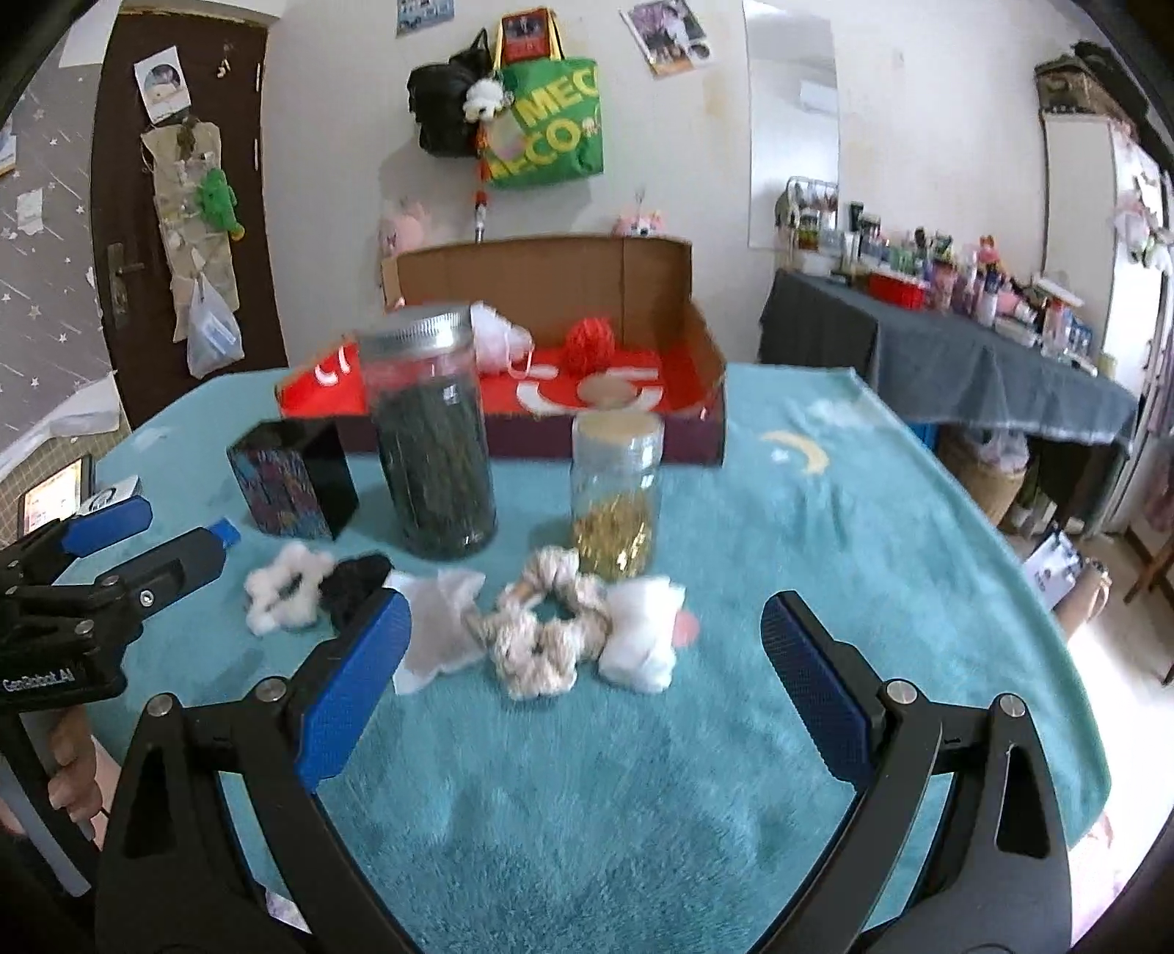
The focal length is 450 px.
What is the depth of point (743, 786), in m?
0.125
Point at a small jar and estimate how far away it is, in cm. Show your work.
Pixel: (616, 500)
Edges: (572, 494), (658, 496)
Apparent size = √((658 - 572)² + (496 - 494)²) = 86 px
Real size ≈ 4.0 cm
Distance = focal length · real size / apparent size = 450 · 4.0 / 86 = 20.9 cm
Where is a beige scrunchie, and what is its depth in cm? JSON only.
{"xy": [547, 627], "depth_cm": 16.7}
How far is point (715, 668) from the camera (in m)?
0.173
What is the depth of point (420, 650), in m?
0.174
